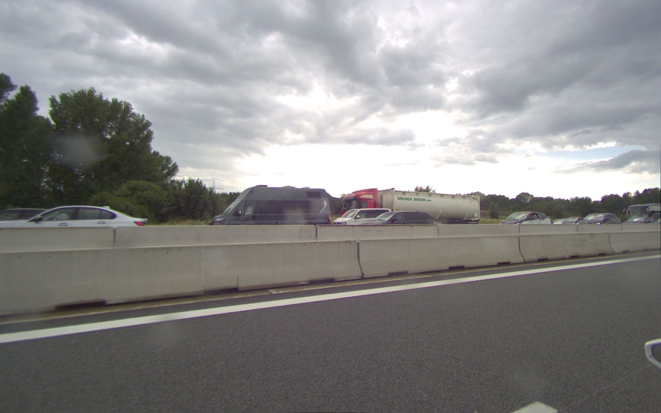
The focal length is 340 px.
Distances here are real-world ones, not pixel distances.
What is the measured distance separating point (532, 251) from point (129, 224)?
1204 centimetres

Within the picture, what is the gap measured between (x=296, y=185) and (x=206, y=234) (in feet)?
30.5

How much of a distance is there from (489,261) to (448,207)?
26288 mm

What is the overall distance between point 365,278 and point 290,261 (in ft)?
5.83

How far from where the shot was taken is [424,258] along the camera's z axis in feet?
28.1

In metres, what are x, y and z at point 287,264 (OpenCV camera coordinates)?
(-0.90, 1.06, 6.73)

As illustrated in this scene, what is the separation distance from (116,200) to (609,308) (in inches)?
2583

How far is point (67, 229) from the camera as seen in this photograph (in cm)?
852

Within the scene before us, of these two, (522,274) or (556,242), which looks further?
(556,242)

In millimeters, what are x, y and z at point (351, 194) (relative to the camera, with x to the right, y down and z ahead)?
(1660, -1259, 30891)

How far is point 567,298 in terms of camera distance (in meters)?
5.96

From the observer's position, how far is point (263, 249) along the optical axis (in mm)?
6545

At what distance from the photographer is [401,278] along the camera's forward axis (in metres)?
7.29

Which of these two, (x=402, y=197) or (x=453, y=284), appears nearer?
(x=453, y=284)

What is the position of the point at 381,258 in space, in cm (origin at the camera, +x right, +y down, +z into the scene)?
(114, 112, 791)

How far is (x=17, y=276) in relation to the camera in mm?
4712

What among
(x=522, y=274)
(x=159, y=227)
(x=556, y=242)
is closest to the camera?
(x=522, y=274)

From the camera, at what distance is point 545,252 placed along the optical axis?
1121 cm

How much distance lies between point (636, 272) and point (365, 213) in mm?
17459

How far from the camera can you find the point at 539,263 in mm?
9529

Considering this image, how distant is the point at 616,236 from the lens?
14087mm

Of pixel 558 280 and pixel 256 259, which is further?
pixel 558 280

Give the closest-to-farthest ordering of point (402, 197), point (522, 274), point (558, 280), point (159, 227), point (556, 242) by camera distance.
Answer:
point (558, 280), point (522, 274), point (159, 227), point (556, 242), point (402, 197)
